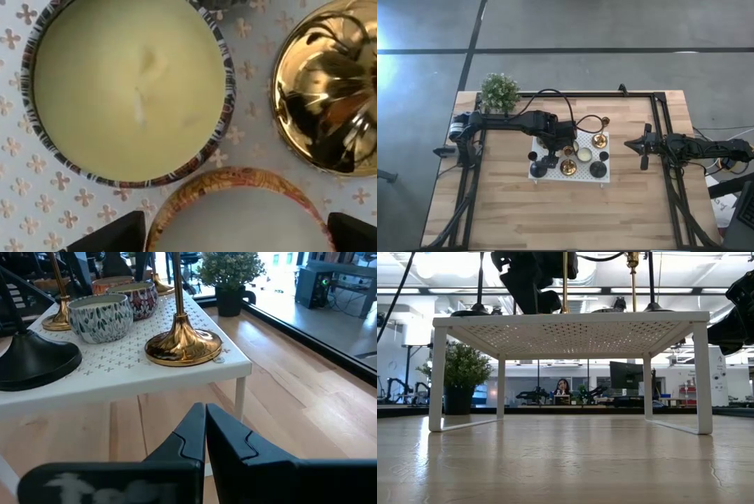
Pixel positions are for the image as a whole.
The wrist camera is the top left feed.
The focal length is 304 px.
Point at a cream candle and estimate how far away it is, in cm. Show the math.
Location: (128, 84)
Opposite edges: (22, 93), (234, 93)
Size in the image = 234 - 22 = 212 px
Real size: about 5.9 cm
Distance = focal length * real size / size in the image = 304 * 5.9 / 212 = 8.5 cm
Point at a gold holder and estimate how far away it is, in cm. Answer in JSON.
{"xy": [358, 89], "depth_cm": 10.3}
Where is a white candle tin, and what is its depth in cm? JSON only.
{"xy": [240, 249], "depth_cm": 9.1}
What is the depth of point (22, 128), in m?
0.12
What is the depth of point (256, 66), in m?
0.12
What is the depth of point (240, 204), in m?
0.09
